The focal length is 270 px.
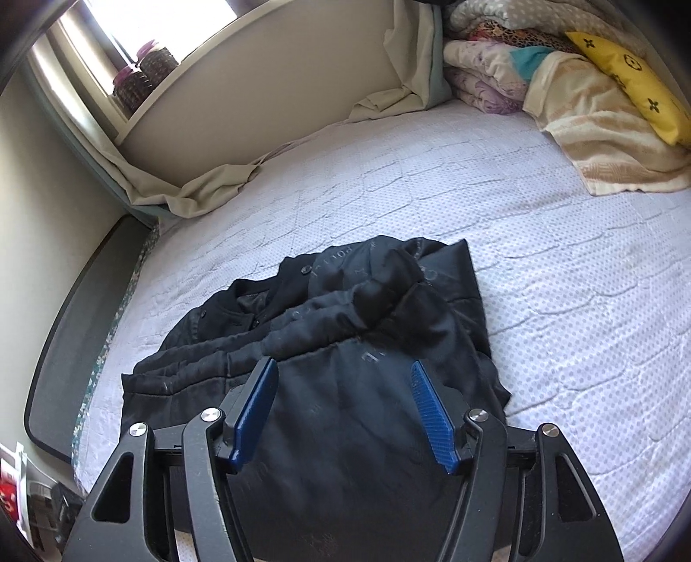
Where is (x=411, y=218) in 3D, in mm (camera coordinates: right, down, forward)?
(94, -104, 337)

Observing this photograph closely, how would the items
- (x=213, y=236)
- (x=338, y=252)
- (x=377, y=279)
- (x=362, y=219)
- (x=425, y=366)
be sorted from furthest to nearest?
(x=213, y=236) > (x=362, y=219) > (x=338, y=252) > (x=377, y=279) > (x=425, y=366)

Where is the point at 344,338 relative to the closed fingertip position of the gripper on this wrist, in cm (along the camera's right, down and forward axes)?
(0.1, -0.8, 5.0)

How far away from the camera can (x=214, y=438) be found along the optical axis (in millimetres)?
70

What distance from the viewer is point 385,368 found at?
6.20 inches

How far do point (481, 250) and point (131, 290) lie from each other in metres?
1.157

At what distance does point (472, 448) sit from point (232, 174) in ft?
3.120

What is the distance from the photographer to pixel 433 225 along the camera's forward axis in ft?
1.020

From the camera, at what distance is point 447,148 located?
0.395m

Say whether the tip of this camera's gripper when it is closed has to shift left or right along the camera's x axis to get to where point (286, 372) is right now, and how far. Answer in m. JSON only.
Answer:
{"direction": "left", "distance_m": 0.041}

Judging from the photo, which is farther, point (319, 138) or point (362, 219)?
point (319, 138)

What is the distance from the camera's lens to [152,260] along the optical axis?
2.830 ft

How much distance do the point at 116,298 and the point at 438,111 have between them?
1.296 m

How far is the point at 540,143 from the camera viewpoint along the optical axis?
0.299 metres

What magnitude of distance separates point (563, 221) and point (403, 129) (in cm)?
45.2

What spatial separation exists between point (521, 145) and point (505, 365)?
377mm

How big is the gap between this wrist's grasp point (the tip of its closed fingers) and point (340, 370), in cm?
4.2

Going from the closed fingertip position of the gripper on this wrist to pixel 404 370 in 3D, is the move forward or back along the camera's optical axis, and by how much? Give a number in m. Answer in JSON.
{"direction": "forward", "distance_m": 0.023}

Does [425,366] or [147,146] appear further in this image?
[147,146]

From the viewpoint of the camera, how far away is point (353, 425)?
147mm

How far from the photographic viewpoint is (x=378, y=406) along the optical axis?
0.480 feet

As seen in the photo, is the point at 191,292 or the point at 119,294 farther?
the point at 119,294

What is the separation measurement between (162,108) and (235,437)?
1.128 metres

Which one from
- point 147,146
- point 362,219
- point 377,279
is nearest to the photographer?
point 377,279

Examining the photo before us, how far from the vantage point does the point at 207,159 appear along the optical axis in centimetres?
83.8

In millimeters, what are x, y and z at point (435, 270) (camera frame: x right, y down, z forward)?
(77, -21, 208)

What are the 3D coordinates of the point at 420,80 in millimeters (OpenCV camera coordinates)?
(215, -586, 525)
